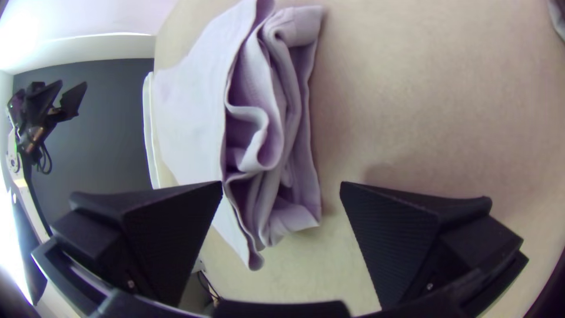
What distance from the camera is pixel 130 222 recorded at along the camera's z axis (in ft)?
0.134

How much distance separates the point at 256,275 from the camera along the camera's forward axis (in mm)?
230

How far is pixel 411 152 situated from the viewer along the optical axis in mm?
94

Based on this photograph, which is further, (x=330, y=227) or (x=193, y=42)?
(x=193, y=42)

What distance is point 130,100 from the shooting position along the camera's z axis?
114.7 centimetres

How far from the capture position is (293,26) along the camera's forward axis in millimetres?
114

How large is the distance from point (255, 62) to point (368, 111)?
0.069 m

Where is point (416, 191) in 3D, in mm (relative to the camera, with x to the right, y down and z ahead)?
(75, 32, 92)

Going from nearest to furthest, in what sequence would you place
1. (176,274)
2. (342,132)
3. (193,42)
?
(176,274), (342,132), (193,42)

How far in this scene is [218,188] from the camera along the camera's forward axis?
97mm

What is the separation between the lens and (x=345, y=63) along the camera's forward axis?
0.380 feet

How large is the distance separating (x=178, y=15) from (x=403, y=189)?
0.495 meters

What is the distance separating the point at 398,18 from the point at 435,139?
0.228 feet

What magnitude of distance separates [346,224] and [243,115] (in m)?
0.101

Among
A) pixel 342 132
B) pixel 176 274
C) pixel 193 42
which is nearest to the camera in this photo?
pixel 176 274

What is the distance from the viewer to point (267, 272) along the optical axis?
8.26 inches

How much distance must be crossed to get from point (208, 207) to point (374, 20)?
136 mm

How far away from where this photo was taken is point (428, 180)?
0.087 meters

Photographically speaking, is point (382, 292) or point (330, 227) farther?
point (330, 227)

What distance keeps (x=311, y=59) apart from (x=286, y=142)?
5.8 cm

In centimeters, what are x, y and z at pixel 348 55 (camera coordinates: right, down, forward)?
(4.0, -4.9, 11.3)

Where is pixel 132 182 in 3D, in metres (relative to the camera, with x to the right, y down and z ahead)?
(-1.121, 0.356, 1.166)

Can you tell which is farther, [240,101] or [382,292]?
[240,101]
